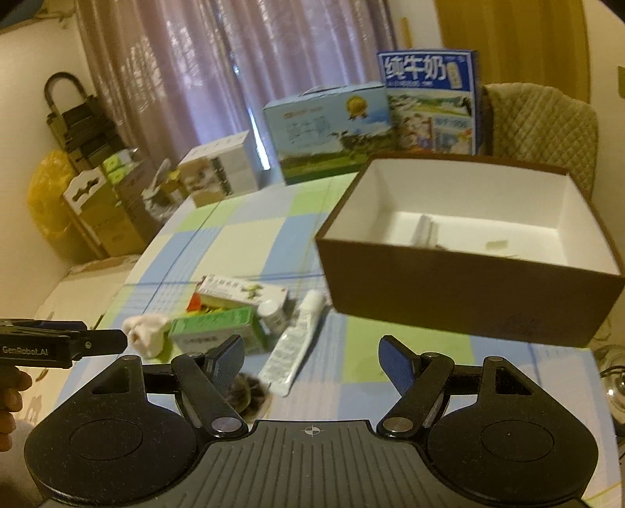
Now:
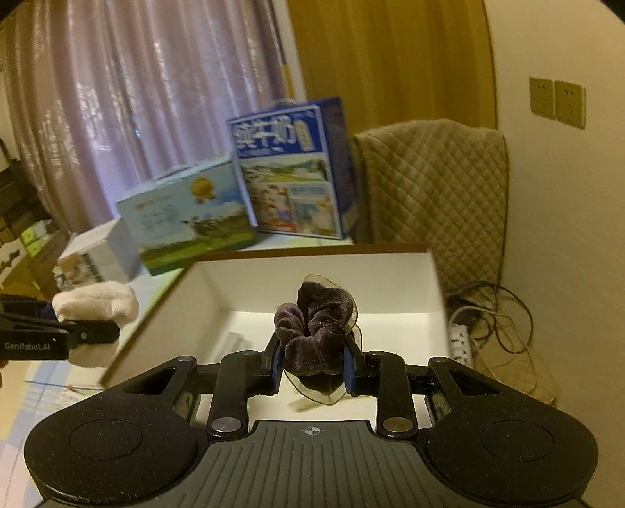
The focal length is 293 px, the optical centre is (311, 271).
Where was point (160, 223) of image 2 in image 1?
[308, 133]
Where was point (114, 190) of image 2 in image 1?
[206, 122]
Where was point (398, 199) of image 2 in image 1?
[514, 146]
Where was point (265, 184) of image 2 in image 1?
[410, 112]
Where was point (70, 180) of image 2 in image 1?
[156, 113]
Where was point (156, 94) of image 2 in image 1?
[255, 34]
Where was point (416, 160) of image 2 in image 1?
[530, 116]
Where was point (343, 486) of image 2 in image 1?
on the gripper
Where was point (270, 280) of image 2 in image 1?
[442, 182]
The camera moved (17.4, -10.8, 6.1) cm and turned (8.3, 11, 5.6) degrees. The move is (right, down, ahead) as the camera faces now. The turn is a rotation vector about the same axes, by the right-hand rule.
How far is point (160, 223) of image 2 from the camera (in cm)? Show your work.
Match in image 1: (308, 133)
Lens distortion: too large to triangulate
Estimated depth ≈ 56.9 cm
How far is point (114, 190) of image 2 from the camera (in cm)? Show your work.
Match in image 1: (206, 122)
Lens distortion: too large to triangulate
Estimated depth ≈ 140.2 cm
